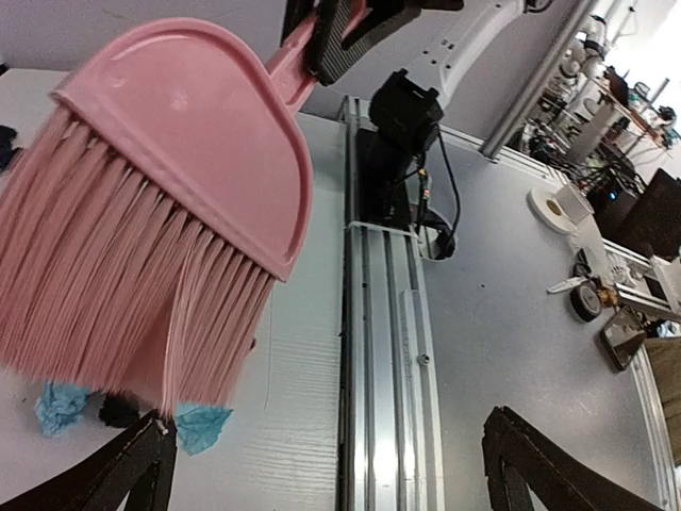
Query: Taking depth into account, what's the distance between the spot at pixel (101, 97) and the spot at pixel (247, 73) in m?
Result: Approx. 0.053 m
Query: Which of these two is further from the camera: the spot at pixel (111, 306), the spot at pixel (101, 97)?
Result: The spot at pixel (111, 306)
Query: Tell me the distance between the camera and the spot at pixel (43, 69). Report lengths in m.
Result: Approx. 0.487 m
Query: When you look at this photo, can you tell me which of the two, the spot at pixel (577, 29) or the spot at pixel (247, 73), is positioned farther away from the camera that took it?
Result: The spot at pixel (577, 29)
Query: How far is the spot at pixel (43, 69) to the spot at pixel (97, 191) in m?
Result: Approx. 0.718 m
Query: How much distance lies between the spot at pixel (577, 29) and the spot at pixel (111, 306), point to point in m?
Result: Approx. 0.722 m
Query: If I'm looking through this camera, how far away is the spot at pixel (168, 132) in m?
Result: Approx. 0.095 m
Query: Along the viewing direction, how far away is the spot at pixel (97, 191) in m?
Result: Approx. 0.084 m
